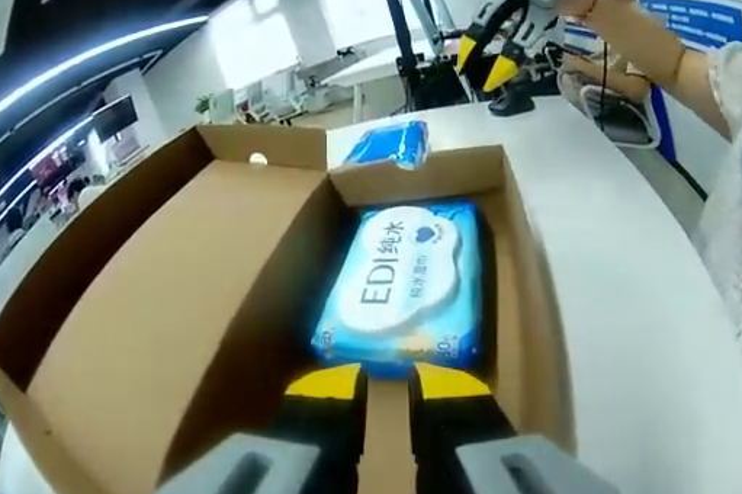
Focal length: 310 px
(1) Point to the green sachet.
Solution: green sachet not visible
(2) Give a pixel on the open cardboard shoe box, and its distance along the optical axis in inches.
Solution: (188, 300), 6.1 inches
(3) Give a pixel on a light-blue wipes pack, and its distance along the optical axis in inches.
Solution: (401, 279), 7.3 inches
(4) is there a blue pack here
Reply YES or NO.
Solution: YES
